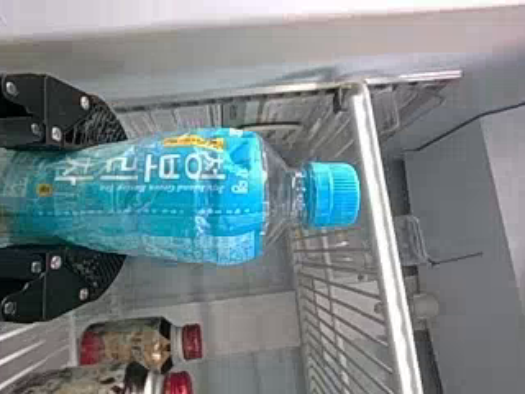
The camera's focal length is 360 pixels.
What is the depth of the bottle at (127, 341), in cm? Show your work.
Actual size ~ 12.6 cm
Opposite edges: (83, 338), (200, 348)
Apparent size = sqrt((200 - 83)**2 + (348 - 338)**2) = 117 px
Depth = focal length * actual size / apparent size = 360 * 12.6 / 117 = 38.8 cm
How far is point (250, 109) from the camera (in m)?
0.316
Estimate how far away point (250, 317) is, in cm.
54.5
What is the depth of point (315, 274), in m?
0.450
